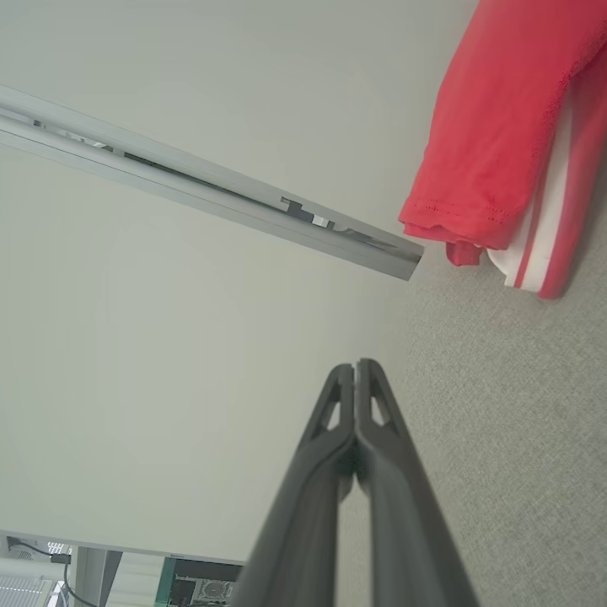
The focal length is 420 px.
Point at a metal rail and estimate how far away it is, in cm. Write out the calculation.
Pixel: (109, 159)
Endpoints: (104, 177), (120, 128)
Size in the image = sqrt((120 - 104)^2 + (177 - 128)^2) = 52 px
Physical size: about 7.4 cm
Depth = focal length * physical size / size in the image = 420 * 7.4 / 52 = 59.8 cm
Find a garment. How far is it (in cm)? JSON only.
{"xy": [529, 127], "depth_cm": 20.5}
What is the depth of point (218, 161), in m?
0.609
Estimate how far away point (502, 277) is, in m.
0.257
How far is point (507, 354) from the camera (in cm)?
22.7
